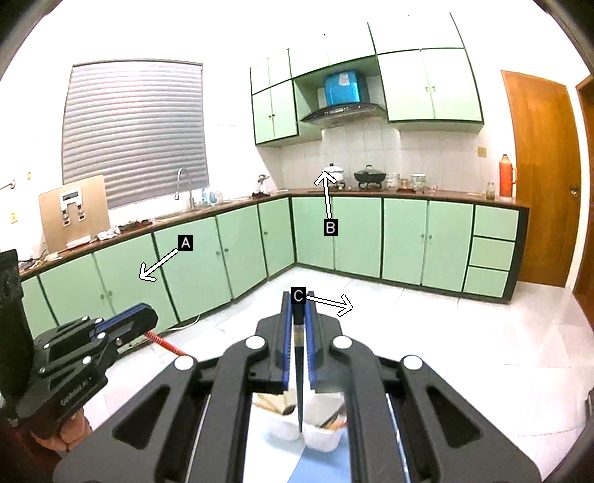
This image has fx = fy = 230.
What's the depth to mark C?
Maybe 1.61 metres.

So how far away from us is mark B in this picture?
The camera is 2.13 metres from mark B.

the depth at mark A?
Its depth is about 1.20 metres.

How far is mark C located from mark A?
Around 1.47 metres.

